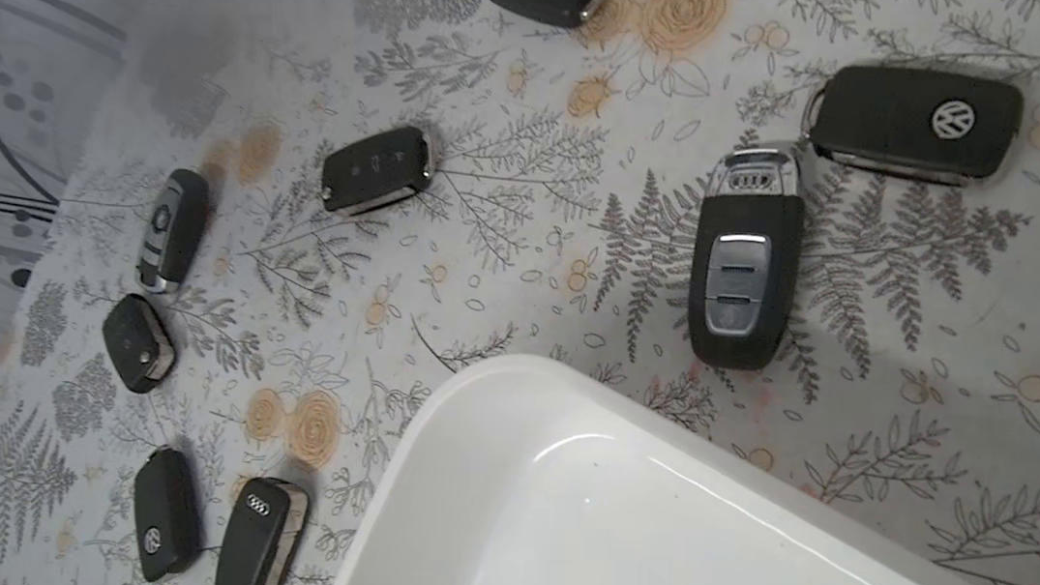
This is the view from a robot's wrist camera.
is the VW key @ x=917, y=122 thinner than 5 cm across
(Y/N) Y
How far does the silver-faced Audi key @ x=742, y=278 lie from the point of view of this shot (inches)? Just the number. 9.4
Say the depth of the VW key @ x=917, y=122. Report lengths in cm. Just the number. 22.1
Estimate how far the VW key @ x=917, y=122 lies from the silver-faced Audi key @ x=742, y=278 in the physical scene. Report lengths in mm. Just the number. 76
